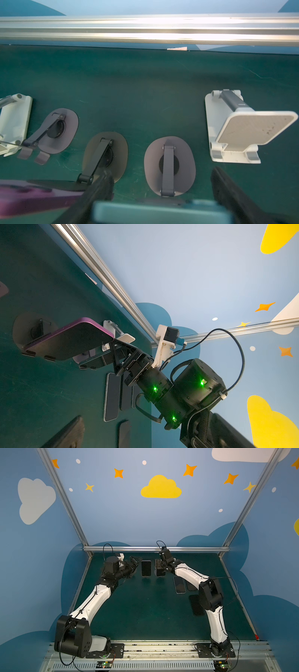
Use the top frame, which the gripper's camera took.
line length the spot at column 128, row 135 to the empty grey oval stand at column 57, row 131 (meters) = 0.142
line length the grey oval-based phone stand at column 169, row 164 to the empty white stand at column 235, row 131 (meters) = 0.098
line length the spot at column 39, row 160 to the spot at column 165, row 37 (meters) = 0.283
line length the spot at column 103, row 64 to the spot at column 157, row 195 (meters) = 0.279
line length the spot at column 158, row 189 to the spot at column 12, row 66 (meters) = 0.468
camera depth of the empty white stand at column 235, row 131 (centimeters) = 14.5
